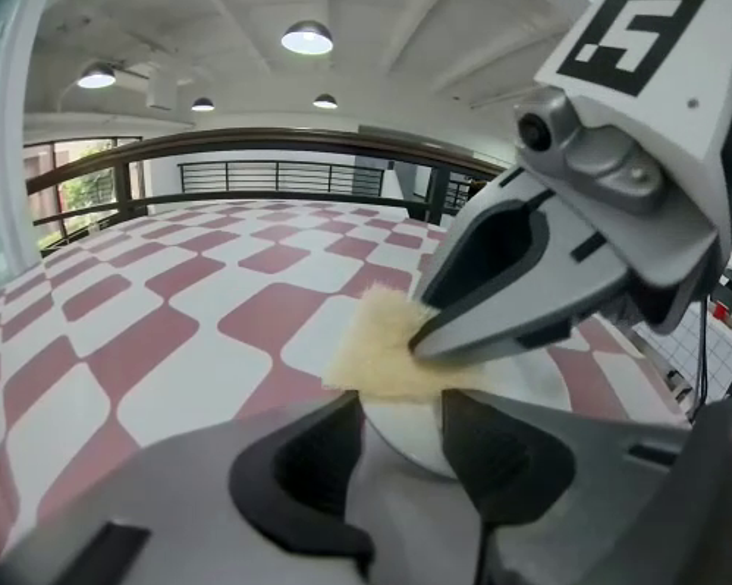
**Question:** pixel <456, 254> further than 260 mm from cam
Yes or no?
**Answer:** No

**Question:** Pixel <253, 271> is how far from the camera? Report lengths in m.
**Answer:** The camera is 0.240 m from pixel <253, 271>.

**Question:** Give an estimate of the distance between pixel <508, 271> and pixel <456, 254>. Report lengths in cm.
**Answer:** Straight line: 3.5 cm.

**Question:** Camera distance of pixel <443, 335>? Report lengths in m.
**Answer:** 0.111 m.

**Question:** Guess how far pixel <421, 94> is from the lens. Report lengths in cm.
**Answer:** Close to 423.0 cm.

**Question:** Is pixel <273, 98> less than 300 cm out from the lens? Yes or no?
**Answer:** No

